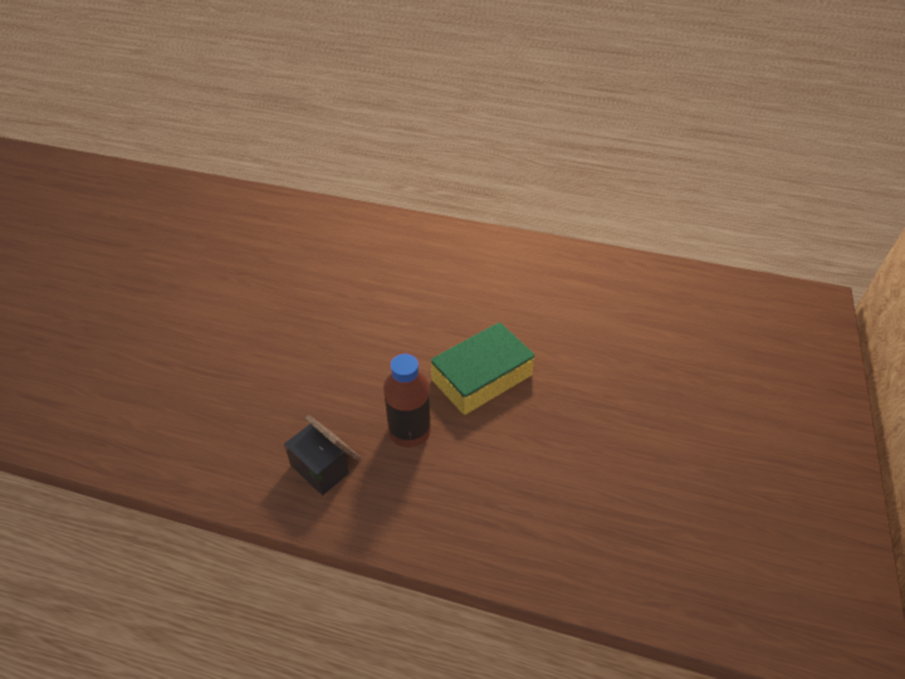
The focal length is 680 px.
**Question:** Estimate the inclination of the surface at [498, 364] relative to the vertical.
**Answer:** approx. 90°

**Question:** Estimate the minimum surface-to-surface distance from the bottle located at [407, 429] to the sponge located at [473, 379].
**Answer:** approx. 4.0 centimetres

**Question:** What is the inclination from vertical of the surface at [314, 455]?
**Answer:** approx. 90°

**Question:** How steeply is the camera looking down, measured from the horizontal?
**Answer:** approx. 47°

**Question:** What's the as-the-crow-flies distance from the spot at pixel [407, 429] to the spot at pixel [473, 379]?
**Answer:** approx. 10.6 centimetres

